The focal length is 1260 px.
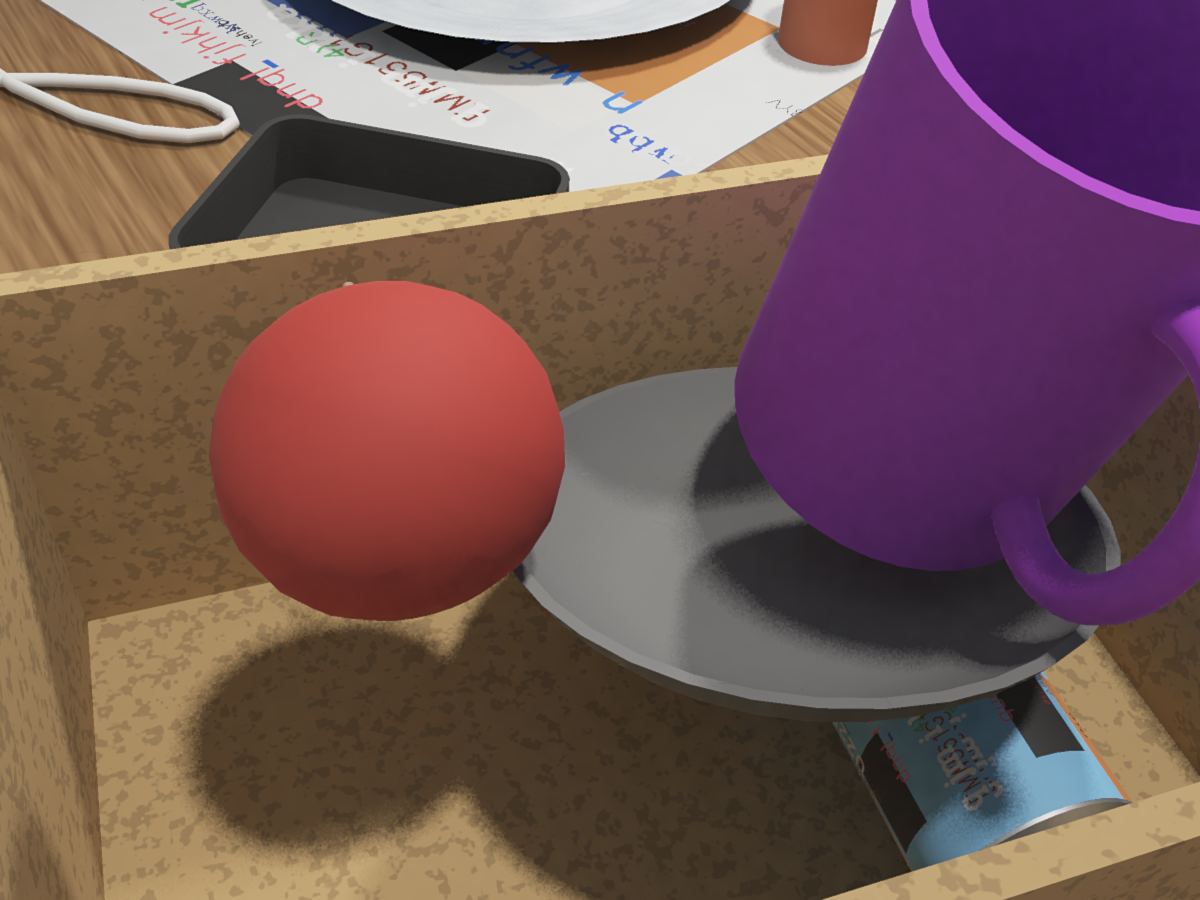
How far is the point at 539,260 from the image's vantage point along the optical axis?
1.066 feet

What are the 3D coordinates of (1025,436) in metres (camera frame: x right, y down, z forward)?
(0.081, -0.003, 0.240)

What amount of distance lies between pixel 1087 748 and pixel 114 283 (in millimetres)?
250

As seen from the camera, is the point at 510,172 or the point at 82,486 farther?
the point at 510,172

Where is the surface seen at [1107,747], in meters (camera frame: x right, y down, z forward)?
(0.141, 0.083, 0.350)

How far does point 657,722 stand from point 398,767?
0.071m

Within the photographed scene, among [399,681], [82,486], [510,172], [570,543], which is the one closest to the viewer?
[570,543]

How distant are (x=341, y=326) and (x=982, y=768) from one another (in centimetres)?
17.3

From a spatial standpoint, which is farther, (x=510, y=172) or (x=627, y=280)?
(x=510, y=172)

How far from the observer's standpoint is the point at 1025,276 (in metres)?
0.209

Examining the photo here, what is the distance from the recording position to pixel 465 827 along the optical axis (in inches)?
12.75

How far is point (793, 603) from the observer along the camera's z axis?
0.985ft

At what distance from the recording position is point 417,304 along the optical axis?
23.6 cm

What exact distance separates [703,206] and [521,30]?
0.313m

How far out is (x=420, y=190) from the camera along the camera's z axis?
517 mm

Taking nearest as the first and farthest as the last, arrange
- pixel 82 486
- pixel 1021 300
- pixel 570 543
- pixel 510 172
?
pixel 1021 300, pixel 570 543, pixel 82 486, pixel 510 172

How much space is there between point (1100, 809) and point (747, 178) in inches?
6.91

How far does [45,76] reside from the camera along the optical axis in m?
0.568

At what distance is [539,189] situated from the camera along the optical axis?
0.502 meters

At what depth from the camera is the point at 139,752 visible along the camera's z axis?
33.4 centimetres

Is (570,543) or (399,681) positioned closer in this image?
(570,543)

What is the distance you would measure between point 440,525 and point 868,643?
11.2cm

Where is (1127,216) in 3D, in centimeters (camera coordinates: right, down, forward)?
(8.1, -3.6, 19.3)
